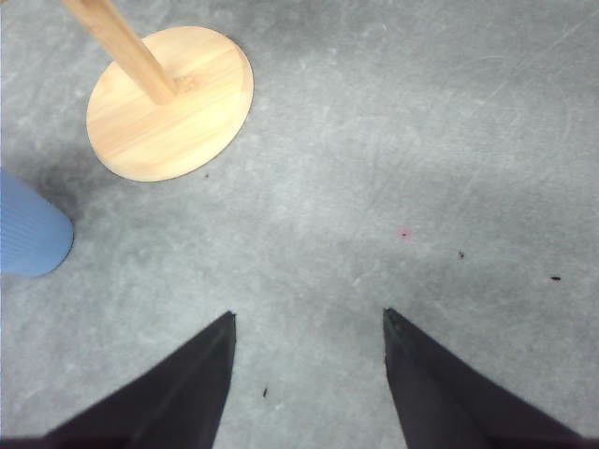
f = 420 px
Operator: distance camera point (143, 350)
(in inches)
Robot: 11.4
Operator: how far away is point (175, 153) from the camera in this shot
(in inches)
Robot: 13.1
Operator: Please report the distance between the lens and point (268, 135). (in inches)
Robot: 13.0
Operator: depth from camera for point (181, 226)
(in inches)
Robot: 12.5
